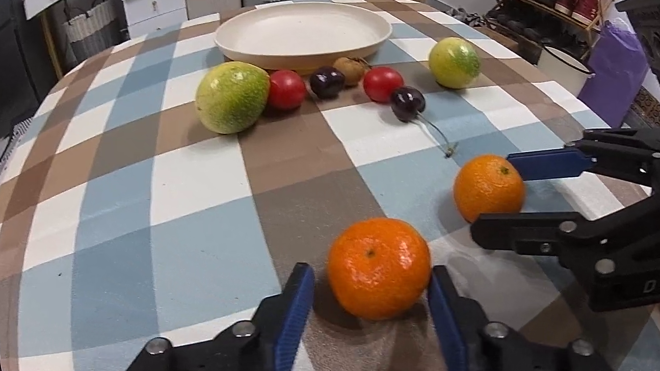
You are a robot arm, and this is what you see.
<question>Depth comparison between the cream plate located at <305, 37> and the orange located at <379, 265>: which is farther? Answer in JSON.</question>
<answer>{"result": "cream plate"}</answer>
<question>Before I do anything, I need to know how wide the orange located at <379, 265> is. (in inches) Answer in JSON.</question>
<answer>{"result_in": 1.6}</answer>
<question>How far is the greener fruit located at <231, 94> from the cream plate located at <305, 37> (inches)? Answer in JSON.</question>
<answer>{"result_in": 7.5}</answer>
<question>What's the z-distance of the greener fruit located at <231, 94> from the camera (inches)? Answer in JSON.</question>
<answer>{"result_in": 6.5}</answer>
